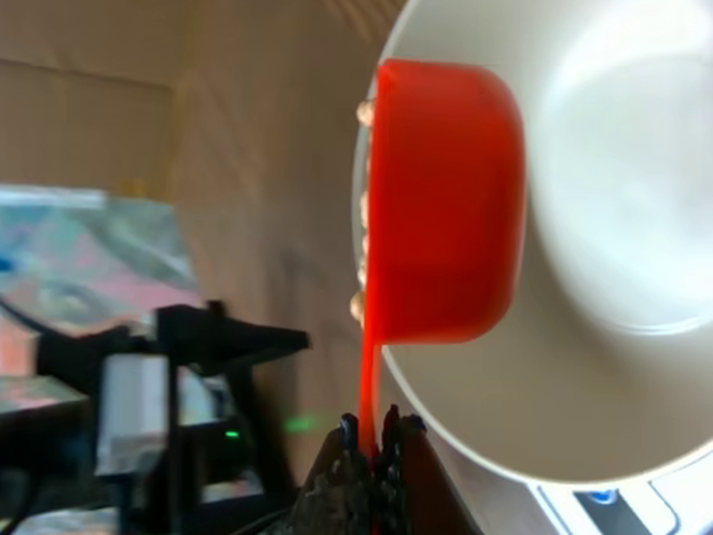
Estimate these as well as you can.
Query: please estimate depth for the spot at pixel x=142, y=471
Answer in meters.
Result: Around 0.246 meters.
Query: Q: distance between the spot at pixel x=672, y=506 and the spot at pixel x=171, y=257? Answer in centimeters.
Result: Around 103.2 centimeters.
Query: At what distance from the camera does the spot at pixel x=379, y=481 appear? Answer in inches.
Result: Around 3.1 inches.
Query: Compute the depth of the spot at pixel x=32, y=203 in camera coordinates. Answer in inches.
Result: Around 37.2 inches.
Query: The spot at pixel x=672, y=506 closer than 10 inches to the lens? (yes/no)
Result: Yes.
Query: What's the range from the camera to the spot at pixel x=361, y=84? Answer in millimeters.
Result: Around 426 millimeters.
